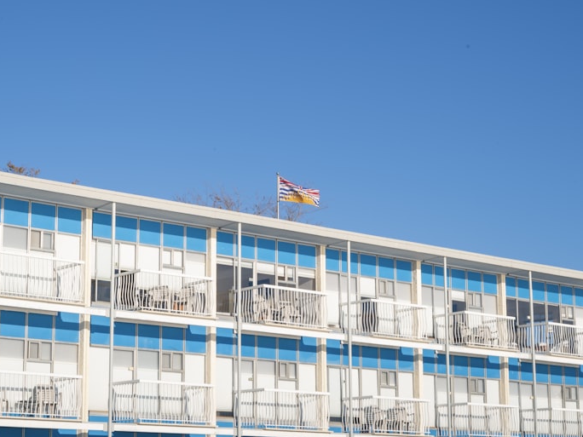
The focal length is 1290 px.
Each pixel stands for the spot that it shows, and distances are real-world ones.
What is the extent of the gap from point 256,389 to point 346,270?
6220mm

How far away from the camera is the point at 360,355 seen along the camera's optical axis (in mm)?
39373

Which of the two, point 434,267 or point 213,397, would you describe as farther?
point 434,267

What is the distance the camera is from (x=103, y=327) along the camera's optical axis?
33.6 m

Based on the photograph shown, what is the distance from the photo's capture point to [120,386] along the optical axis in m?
33.3

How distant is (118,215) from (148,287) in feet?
6.94

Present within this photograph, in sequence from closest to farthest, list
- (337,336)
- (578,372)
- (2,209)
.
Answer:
(2,209) → (337,336) → (578,372)

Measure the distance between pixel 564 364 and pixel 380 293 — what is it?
8.27 meters

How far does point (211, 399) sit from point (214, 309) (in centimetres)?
250

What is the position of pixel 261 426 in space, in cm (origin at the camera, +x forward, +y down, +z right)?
(3567, 575, -84)

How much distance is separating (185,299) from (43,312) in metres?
4.17

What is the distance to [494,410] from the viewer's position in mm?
42113

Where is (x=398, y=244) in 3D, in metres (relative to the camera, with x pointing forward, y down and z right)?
(40.10, 0.79, 3.32)

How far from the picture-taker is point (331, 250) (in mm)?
39531

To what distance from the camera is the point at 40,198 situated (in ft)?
108

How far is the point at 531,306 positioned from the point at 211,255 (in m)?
12.5

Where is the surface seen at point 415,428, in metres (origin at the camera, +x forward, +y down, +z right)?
(39.16, 6.37, 3.75)

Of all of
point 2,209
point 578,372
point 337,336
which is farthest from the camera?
point 578,372

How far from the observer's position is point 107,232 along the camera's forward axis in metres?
34.3

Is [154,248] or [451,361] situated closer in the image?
[154,248]

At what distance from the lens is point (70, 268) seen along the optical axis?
3254cm

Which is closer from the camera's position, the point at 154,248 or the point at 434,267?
the point at 154,248

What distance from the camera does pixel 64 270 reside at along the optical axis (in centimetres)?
3248
